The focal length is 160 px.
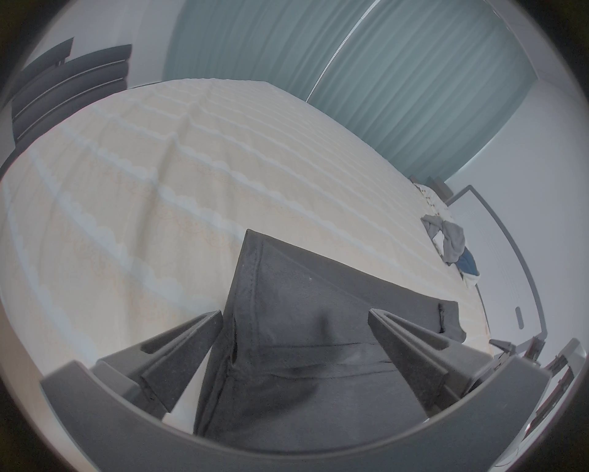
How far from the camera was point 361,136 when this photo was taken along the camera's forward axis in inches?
49.61

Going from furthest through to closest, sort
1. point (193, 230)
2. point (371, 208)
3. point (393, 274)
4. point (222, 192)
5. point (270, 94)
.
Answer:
point (270, 94), point (371, 208), point (393, 274), point (222, 192), point (193, 230)

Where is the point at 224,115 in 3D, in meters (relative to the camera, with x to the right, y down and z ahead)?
(-0.146, -0.256, 0.274)

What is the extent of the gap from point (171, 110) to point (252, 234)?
30.4 centimetres

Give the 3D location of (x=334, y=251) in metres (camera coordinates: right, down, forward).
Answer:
(0.054, 0.020, 0.203)

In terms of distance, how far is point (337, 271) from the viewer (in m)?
0.179

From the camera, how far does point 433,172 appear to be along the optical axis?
1314 mm

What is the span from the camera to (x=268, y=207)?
0.190 metres

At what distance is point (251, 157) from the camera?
229 mm

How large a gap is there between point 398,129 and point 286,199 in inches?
63.68

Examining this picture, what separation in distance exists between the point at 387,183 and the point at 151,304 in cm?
75.7

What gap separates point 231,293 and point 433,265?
54.3cm

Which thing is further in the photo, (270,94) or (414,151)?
(414,151)

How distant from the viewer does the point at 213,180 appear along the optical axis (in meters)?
0.171

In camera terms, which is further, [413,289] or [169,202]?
[413,289]

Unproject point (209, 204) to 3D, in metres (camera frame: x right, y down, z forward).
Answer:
(-0.086, -0.033, 0.152)

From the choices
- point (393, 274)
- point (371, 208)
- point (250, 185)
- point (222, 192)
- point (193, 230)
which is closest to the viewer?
point (193, 230)

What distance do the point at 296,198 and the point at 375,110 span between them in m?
1.500

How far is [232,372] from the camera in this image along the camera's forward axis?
0.081 meters

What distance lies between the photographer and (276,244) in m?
0.161

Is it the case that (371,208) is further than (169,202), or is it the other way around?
(371,208)

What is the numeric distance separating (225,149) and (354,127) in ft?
4.811

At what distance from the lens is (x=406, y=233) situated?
381 mm
